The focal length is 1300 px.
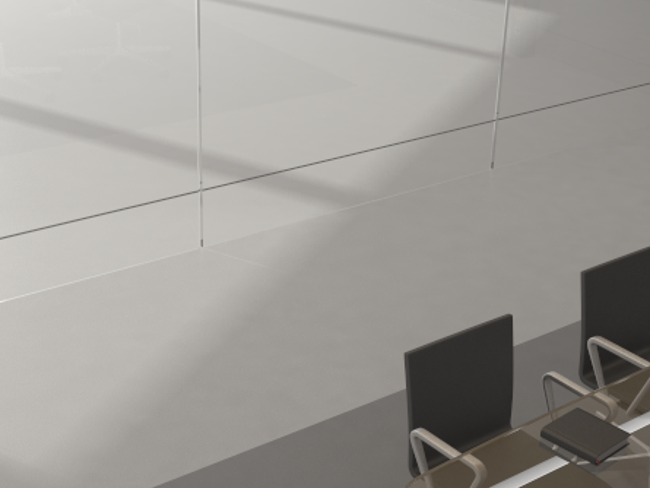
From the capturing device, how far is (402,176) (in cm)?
674

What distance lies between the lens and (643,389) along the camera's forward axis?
3644 millimetres

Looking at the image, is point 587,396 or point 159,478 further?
point 159,478

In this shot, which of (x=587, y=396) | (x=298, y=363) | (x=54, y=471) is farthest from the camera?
(x=298, y=363)

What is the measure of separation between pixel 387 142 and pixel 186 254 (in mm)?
1244

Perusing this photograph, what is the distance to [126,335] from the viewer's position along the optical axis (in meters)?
5.32

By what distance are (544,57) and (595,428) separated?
4.02m

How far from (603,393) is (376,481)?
43.1 inches

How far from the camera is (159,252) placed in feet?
19.5

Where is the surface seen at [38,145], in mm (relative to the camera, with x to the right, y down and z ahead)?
(-1155, -395, 5395)

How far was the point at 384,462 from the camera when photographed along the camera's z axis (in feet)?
14.9

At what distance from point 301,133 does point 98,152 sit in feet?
3.50

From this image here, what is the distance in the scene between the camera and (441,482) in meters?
3.20

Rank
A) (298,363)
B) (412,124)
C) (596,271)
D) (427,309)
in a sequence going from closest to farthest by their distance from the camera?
(596,271)
(298,363)
(427,309)
(412,124)

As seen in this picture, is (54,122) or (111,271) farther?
(111,271)

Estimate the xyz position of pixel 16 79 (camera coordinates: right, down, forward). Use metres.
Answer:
(-1.20, -0.64, 5.24)

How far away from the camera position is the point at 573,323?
552cm

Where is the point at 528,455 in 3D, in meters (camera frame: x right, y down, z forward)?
(0.53, 0.55, 3.32)

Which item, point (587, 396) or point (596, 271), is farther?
point (596, 271)

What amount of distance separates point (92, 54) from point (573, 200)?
8.84 ft

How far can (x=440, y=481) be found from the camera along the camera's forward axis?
321 cm

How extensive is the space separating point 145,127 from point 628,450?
2.99m

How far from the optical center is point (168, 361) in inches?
202
